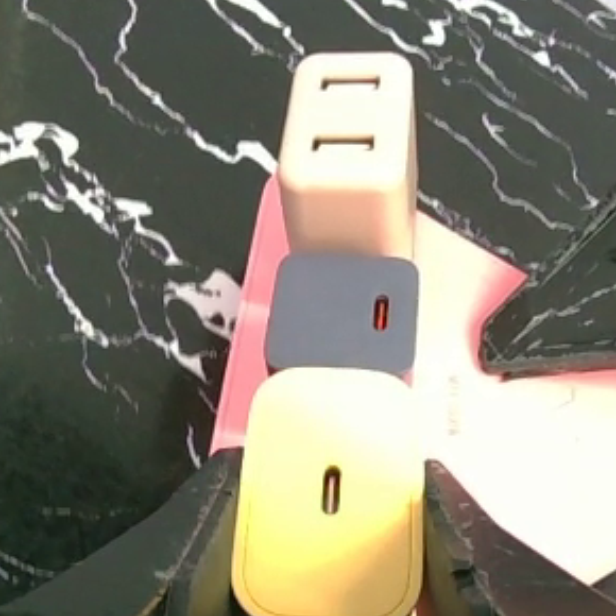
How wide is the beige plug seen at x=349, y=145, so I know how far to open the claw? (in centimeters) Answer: I'd say 2.6 centimeters.
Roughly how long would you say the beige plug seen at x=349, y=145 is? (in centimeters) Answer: around 4.3 centimeters
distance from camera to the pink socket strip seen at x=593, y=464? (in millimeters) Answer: 179 millimeters from the camera.
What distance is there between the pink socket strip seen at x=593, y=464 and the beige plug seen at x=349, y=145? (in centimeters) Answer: Close to 8.5 centimeters.
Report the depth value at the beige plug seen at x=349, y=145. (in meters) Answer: Its depth is about 0.164 meters.
